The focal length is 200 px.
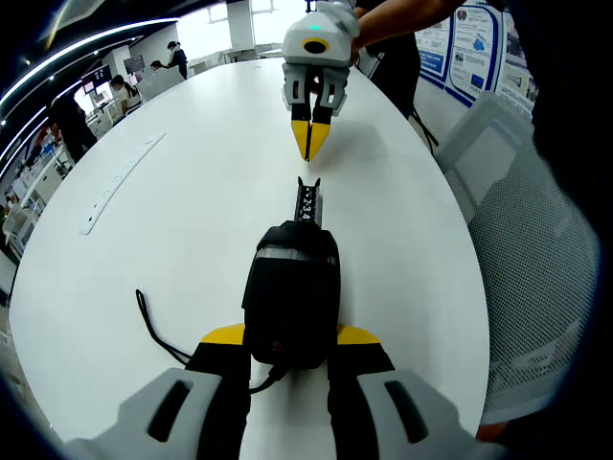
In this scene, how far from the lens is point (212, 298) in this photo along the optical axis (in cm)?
16.1

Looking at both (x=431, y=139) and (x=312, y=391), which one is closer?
(x=312, y=391)

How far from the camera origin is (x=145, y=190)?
251mm

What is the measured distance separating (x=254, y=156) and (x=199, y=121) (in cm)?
25.7

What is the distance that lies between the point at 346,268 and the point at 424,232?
0.109 meters

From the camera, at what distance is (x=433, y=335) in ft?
0.444

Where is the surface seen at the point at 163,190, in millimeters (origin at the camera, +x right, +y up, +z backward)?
(-200, 64, -247)

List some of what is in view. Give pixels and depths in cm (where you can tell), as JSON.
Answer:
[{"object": "mesh chair", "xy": [536, 249]}, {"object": "case", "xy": [289, 292], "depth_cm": 9.0}]

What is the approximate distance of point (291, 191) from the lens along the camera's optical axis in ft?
0.772

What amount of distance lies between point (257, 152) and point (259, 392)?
0.298 meters

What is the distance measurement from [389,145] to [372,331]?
11.85 inches

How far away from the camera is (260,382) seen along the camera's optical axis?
12.2 cm

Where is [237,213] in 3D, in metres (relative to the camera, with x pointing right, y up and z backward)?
(-0.068, 0.023, -0.217)

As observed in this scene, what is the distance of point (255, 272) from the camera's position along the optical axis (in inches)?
3.69

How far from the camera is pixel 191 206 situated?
0.739ft

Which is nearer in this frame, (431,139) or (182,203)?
(182,203)

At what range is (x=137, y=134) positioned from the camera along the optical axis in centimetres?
41.6

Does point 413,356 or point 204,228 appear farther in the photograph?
point 204,228
